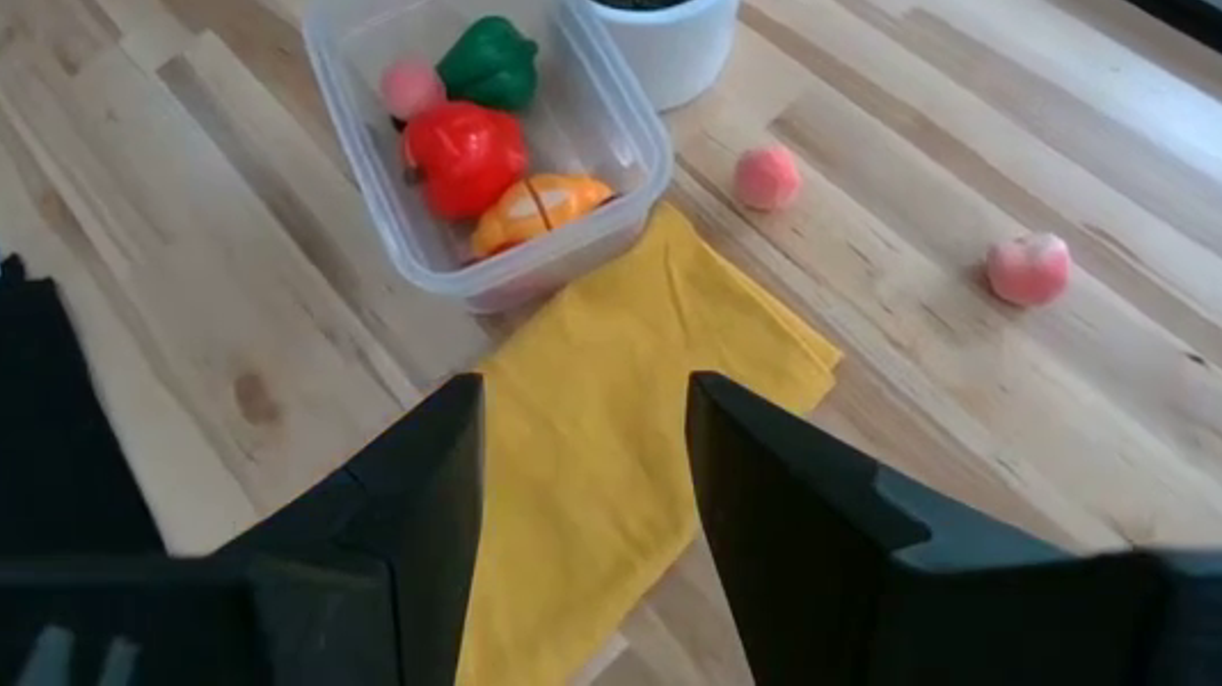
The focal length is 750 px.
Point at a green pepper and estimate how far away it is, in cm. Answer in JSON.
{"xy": [488, 67], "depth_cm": 37.7}
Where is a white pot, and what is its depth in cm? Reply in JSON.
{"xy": [676, 42], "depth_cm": 35.0}
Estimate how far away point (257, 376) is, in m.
0.38
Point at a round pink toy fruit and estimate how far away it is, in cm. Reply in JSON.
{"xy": [1026, 261], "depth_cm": 32.0}
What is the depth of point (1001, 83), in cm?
38.0
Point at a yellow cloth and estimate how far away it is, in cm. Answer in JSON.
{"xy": [664, 316], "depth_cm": 34.9}
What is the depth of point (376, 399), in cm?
36.4
